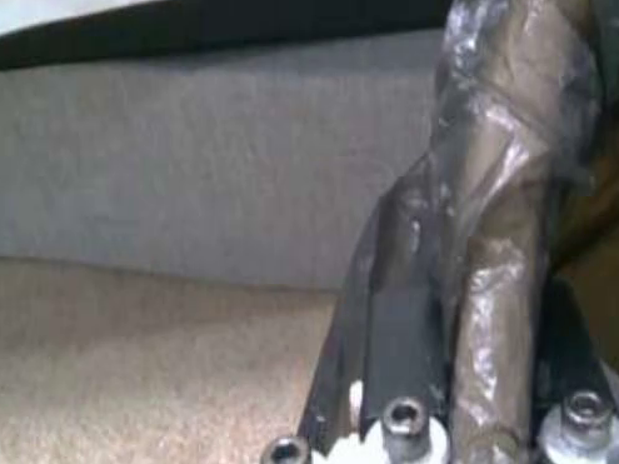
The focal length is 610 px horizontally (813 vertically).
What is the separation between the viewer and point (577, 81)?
0.112 metres

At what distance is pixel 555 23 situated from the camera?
11.3 centimetres

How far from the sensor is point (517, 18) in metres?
0.115

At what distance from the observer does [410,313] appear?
0.390 feet

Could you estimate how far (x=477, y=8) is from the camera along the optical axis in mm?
122

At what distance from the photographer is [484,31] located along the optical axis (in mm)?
119
